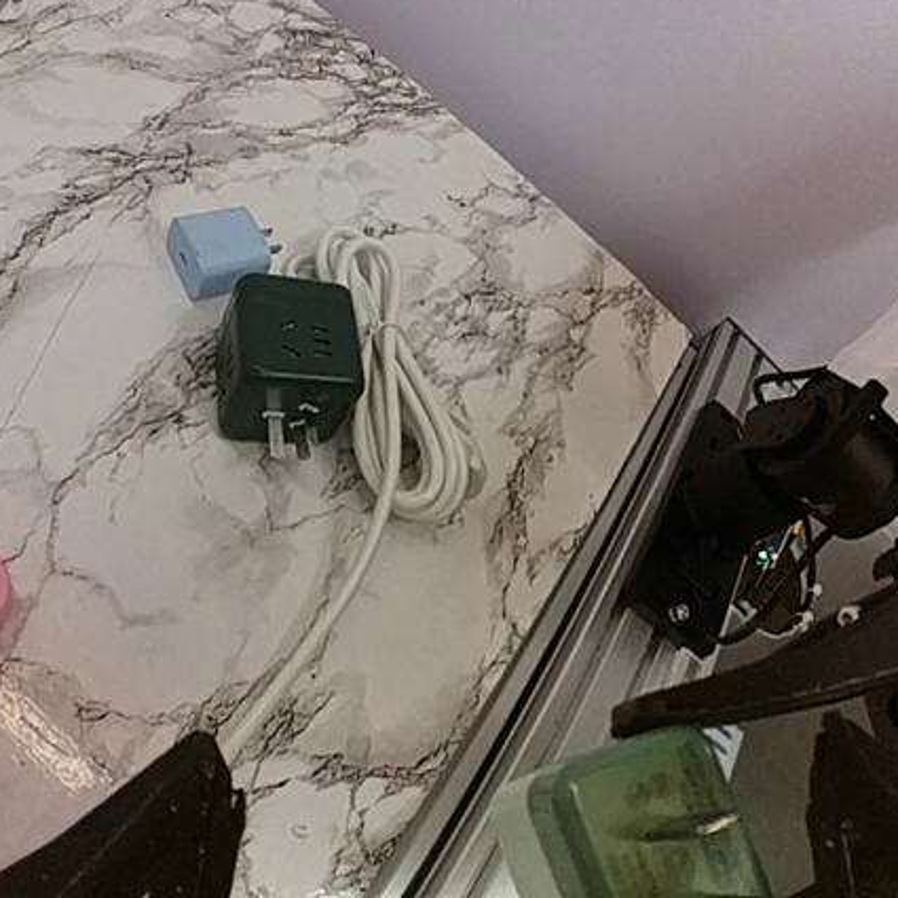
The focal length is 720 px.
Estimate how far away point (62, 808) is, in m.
0.196
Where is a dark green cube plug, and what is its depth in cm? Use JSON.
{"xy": [284, 358], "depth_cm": 28.6}
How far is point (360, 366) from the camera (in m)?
0.306
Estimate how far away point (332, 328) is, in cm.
30.5
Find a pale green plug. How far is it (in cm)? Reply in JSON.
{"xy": [639, 835], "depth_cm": 8.4}
